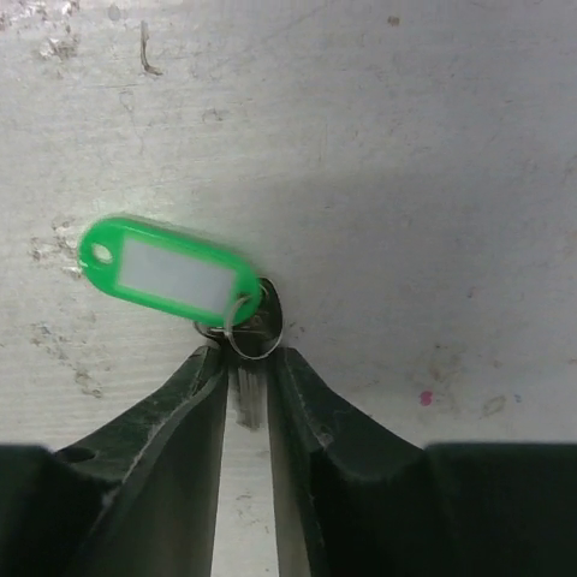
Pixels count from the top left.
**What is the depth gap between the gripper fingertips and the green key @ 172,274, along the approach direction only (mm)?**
10 millimeters

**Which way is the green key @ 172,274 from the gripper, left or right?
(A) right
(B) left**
(B)

